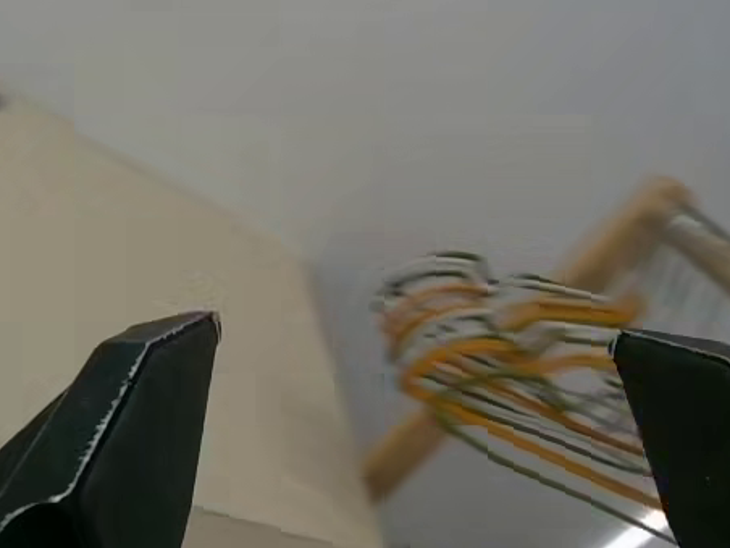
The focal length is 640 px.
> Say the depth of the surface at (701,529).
7.7 centimetres.
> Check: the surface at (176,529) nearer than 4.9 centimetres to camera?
No.
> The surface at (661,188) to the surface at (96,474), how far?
53.2 centimetres.
